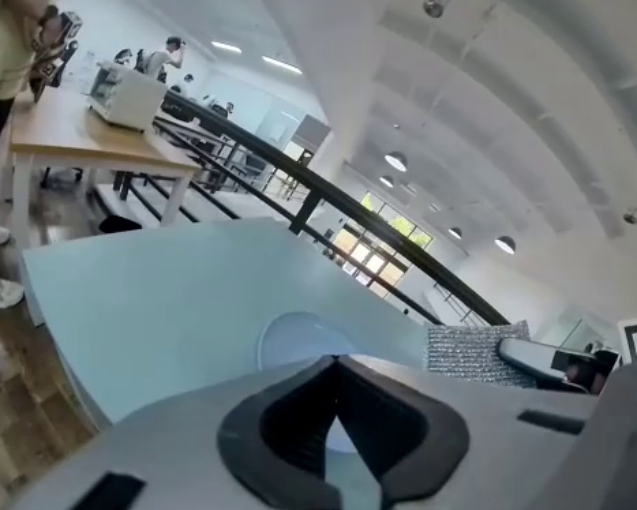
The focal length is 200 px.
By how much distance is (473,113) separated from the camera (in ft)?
8.871

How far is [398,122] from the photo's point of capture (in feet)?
14.366

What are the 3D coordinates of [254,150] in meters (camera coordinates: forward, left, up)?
(0.972, 0.330, 0.532)

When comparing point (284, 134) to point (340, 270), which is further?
point (284, 134)

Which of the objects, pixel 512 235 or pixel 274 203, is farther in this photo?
pixel 512 235

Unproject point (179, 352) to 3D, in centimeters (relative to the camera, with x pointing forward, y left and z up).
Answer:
(22.2, 17.7, -12.3)

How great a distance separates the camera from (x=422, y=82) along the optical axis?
2871 mm

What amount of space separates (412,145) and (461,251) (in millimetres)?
4102

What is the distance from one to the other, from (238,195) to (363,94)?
11.211ft

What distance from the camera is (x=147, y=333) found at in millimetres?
213

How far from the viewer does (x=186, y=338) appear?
0.244 metres

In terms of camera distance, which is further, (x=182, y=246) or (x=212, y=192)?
(x=212, y=192)

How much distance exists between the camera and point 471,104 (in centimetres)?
256.4

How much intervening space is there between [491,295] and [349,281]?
6443mm

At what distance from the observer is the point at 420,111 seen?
141.18 inches

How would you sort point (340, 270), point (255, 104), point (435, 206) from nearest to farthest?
point (340, 270) → point (255, 104) → point (435, 206)

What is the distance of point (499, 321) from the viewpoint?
85.2cm

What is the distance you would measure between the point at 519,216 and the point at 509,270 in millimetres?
1775

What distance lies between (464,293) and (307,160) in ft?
16.395

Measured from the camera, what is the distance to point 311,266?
71.5cm

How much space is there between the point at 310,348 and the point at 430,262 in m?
0.779

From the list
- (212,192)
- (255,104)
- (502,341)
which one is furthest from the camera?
(255,104)

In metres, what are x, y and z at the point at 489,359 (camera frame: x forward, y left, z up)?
(0.174, -0.190, -0.118)
